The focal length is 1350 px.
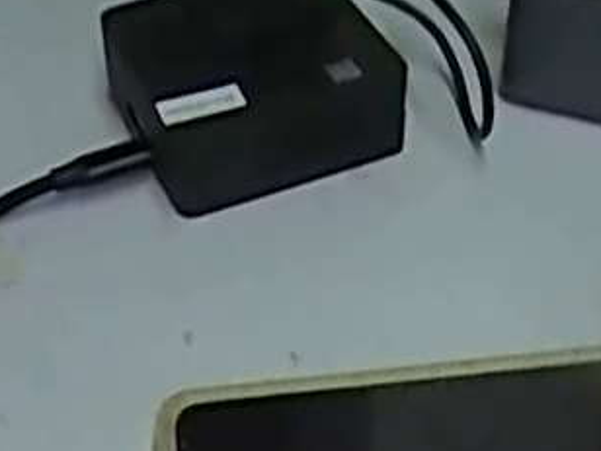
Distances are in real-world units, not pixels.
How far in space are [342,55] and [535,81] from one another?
7.6cm

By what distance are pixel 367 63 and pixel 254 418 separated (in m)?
0.127

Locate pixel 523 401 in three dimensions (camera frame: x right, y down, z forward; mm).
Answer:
(58, 45, 347)

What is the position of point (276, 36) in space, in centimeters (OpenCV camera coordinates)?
(-0.7, -5.8, 41.2)

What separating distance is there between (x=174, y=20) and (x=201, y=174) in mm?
63

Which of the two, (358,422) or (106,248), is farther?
(106,248)

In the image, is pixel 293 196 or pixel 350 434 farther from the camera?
pixel 293 196

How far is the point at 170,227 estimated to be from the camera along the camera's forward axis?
16.05 inches

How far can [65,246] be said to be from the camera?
15.87 inches

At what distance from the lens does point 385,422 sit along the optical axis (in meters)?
0.345

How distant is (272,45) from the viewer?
0.410 metres

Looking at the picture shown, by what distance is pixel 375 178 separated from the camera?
431mm

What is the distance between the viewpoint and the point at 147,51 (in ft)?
1.454

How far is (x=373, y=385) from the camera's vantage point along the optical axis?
349 mm

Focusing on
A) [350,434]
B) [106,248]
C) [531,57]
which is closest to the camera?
[350,434]

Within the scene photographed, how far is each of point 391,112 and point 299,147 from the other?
1.26 inches

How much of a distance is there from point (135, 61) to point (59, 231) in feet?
0.222

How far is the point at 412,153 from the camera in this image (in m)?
0.433

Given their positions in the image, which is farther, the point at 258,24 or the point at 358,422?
the point at 258,24

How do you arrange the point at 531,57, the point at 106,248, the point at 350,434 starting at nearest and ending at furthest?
the point at 350,434
the point at 106,248
the point at 531,57

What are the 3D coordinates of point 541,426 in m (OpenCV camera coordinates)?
(0.062, 0.052, 0.343)

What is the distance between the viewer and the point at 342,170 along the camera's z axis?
427 mm

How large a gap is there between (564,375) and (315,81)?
122 mm
